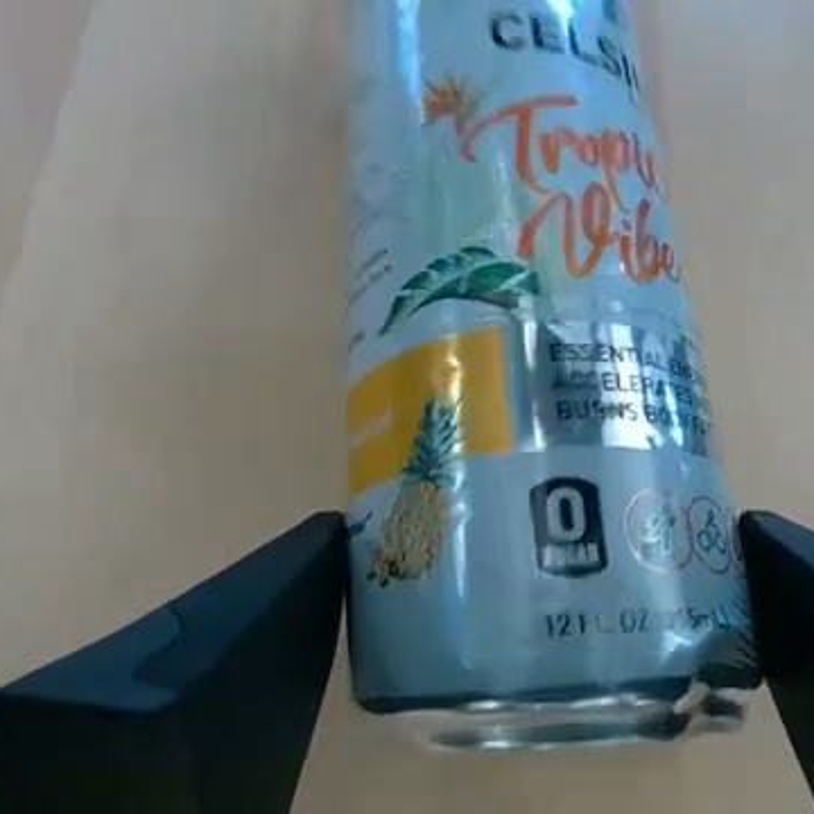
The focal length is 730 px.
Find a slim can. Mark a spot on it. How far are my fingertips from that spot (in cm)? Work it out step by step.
Where the fingertips would meet: at (531, 542), depth ≈ 11.0 cm
Slim can: at (550, 618), depth ≈ 8.0 cm
Ahead = object depth - fingertip depth = 8.0 - 11.0 = -3.0 cm
Right of the fingertips ≈ -0.1 cm
Down from the fingertips ≈ 0.3 cm
Distance = √(ahead² + right² + down²) = √((-3.0)² + (-0.1)² + 0.3²) = 3.0 cm
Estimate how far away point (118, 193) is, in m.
0.156
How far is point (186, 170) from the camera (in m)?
0.161
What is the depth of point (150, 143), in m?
0.161
